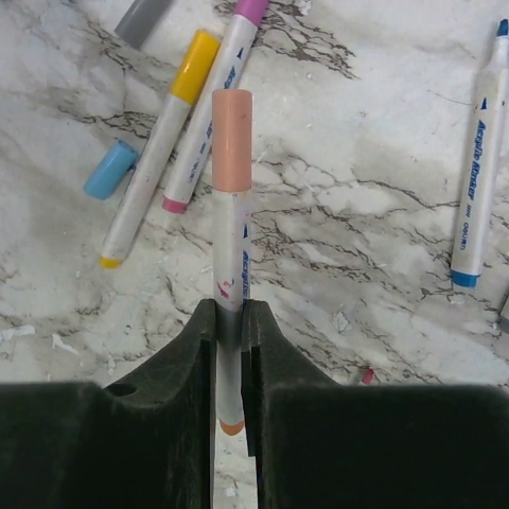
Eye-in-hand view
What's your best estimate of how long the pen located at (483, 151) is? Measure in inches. 4.3 inches.
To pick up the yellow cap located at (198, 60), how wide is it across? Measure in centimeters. 1.3 centimeters.
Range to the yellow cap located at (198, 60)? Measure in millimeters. 187 millimeters.
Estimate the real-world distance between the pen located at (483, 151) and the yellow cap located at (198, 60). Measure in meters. 0.129 meters.
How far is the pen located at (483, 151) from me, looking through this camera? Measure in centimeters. 17.4 centimeters.
